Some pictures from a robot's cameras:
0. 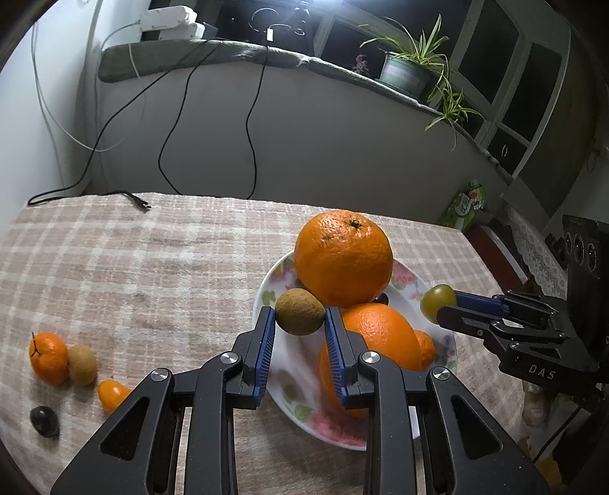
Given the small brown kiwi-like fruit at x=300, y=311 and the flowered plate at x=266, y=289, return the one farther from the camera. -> The flowered plate
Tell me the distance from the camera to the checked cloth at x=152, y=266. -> 17.5 cm
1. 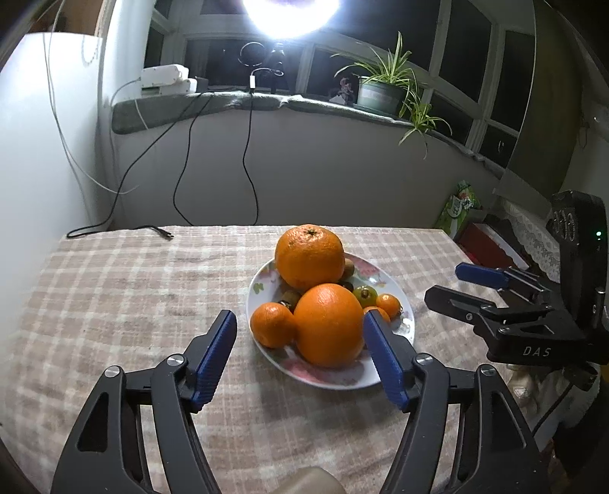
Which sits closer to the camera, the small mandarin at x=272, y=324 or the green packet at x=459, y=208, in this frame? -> The small mandarin
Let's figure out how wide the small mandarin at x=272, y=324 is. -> 3.5 cm
